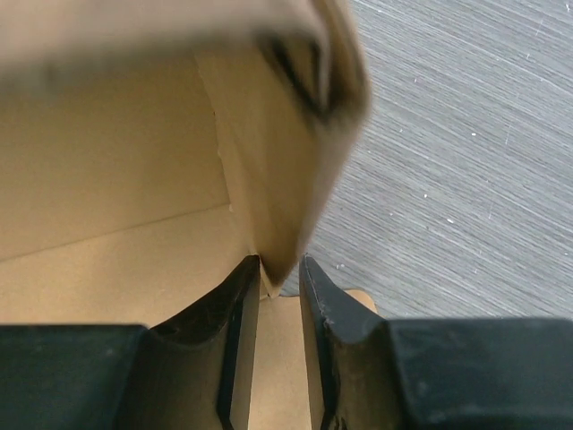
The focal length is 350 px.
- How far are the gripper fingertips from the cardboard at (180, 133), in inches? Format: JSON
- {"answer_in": 4.1}
